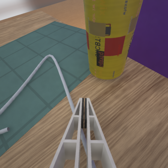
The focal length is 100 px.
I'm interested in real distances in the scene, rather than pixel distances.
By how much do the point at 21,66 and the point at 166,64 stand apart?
42.9 centimetres

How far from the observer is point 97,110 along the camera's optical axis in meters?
0.12

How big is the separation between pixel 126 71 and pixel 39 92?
133mm

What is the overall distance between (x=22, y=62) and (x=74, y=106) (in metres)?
0.15

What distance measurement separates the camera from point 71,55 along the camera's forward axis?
0.19 m

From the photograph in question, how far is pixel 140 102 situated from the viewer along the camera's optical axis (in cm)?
12.0

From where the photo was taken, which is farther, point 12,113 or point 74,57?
point 74,57

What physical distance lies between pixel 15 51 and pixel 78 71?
0.17 meters

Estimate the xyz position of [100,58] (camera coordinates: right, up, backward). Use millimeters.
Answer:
(20, 30, -116)

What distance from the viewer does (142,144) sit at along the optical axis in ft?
0.31

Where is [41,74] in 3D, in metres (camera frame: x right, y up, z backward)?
(-0.072, 0.016, -0.170)

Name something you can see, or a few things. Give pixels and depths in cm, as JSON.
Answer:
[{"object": "can", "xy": [109, 34], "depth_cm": 9.2}]

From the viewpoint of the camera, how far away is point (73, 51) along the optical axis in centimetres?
20.3

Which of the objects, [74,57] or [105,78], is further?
[74,57]

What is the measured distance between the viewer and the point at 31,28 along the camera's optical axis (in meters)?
0.30

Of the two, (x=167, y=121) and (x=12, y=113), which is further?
(x=12, y=113)

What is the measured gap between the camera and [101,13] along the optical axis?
0.267 ft

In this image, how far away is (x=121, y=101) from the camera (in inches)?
4.88
